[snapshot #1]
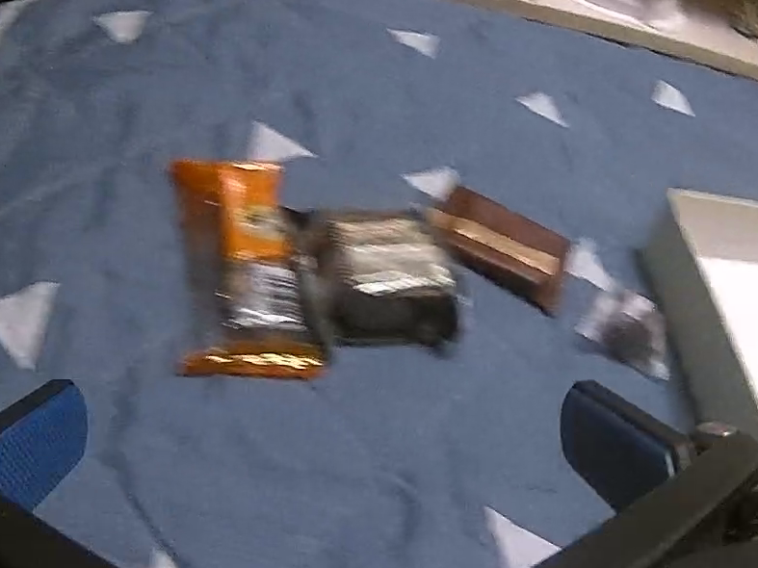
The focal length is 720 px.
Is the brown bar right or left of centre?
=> right
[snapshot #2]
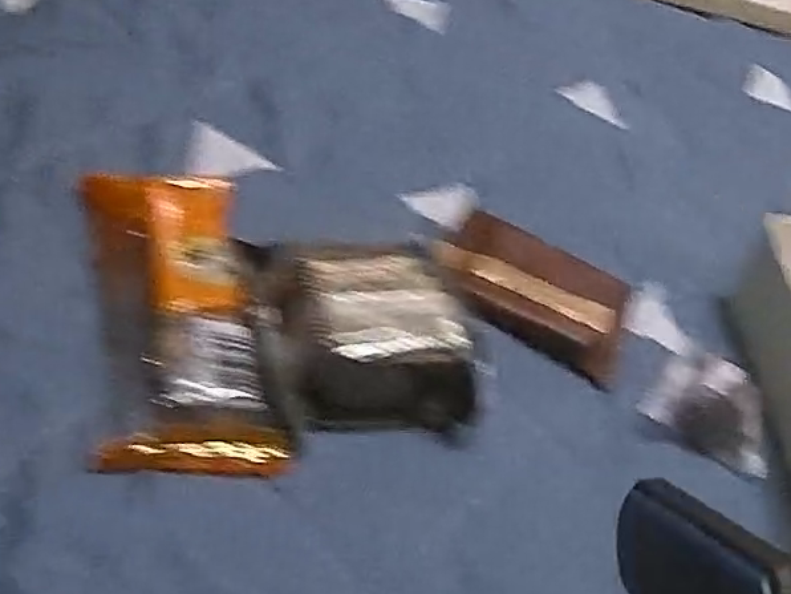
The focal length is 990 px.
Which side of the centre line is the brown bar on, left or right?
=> right
